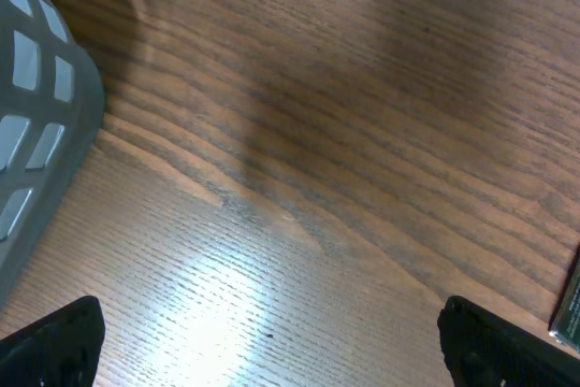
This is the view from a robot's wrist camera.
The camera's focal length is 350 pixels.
the dark green ointment box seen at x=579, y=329 offset from gripper (L/R)	right by 0.155 m
forward distance from fingertips along the gripper's axis to the dark green ointment box	0.054 m
fingers-to-dark green ointment box vertical offset, gripper frame	down by 0.063 m
